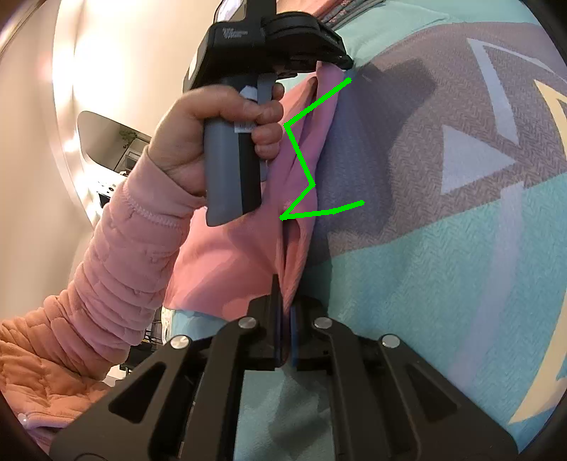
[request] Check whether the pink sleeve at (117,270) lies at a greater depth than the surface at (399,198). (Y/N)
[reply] Y
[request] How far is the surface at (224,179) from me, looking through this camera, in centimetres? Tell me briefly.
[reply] Roughly 13.0 centimeters.
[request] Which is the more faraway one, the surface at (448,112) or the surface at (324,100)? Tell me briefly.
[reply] The surface at (324,100) is the farther one.
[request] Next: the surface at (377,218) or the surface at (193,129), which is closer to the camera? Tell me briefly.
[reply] The surface at (377,218) is closest.
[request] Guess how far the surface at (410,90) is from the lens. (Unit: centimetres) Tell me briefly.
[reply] Looks like 9.7 centimeters.
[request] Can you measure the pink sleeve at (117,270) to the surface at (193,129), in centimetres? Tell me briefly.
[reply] Roughly 13.5 centimeters.
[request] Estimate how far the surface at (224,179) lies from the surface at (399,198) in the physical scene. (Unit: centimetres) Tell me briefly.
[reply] It's about 10.0 centimeters.
